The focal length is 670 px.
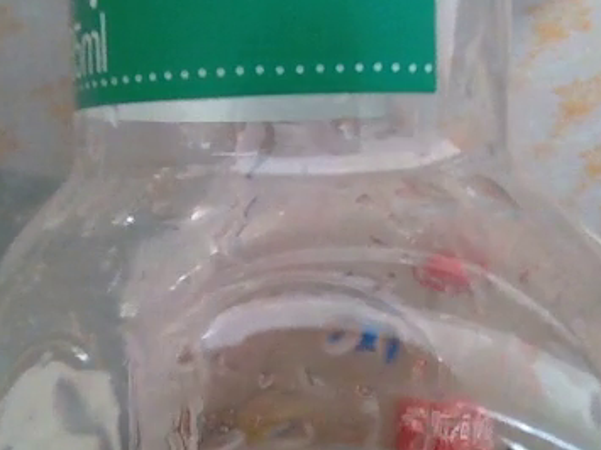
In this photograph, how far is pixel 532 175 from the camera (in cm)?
66.1

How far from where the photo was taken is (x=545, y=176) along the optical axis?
0.66 metres

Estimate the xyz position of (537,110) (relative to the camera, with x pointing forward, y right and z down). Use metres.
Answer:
(0.597, 0.213, -0.102)

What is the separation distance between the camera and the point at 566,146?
0.63m

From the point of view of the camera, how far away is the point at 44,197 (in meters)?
0.61

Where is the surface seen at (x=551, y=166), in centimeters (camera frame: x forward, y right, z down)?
(65.4, 24.7, -5.7)

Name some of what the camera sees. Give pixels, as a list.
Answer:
- clear bottle [312,340]

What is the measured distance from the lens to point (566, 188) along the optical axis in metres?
0.68

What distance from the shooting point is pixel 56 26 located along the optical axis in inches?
19.92

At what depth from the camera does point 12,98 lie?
556 mm

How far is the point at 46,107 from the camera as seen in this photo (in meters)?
0.56
